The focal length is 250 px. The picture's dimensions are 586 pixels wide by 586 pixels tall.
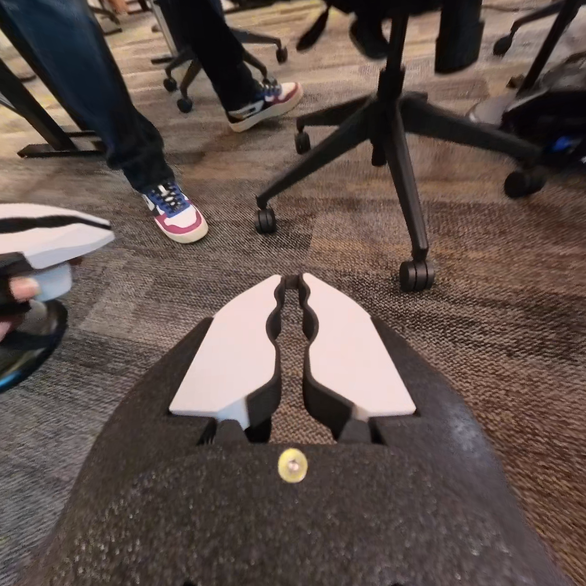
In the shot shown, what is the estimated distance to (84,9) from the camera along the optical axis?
0.440 meters

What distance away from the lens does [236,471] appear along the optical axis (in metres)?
0.049

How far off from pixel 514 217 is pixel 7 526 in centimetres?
112.8

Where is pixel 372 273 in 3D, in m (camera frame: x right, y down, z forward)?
(0.177, -0.042, 0.546)

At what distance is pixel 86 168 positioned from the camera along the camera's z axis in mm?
1037

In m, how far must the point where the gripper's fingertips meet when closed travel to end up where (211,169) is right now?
0.913

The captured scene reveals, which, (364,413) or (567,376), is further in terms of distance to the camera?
(567,376)

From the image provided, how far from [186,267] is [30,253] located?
19.52 inches

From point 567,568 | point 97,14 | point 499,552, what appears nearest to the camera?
point 499,552

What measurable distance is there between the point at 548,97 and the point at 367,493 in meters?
0.938

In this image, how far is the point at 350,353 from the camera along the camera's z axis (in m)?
0.080

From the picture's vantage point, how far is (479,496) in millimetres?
48

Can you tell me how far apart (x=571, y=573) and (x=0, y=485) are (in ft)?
2.782

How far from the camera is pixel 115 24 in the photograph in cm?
281.9

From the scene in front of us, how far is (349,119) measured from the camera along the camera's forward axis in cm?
54.3

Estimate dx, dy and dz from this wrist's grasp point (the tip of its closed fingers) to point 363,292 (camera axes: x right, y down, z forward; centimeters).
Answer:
(15.1, 0.7, 38.0)

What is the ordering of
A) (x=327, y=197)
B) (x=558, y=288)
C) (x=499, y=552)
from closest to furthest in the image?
(x=499, y=552), (x=558, y=288), (x=327, y=197)

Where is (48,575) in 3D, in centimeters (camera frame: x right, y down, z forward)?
(-3.9, 4.5, 3.9)

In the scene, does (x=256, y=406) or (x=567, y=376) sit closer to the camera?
(x=256, y=406)

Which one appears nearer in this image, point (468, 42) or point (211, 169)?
point (468, 42)

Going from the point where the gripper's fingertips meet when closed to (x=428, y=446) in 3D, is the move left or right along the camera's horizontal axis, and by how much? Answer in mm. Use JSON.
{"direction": "right", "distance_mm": 31}

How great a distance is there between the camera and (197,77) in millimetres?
1462

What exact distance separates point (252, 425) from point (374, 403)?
0.118 ft

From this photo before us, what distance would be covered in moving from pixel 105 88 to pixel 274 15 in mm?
2470

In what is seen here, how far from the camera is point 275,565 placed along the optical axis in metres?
0.038

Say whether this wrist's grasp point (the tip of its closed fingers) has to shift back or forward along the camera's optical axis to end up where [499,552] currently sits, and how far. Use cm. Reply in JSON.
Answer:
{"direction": "back", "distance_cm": 10.5}

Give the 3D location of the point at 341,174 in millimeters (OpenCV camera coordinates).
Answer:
(150, -363, 754)
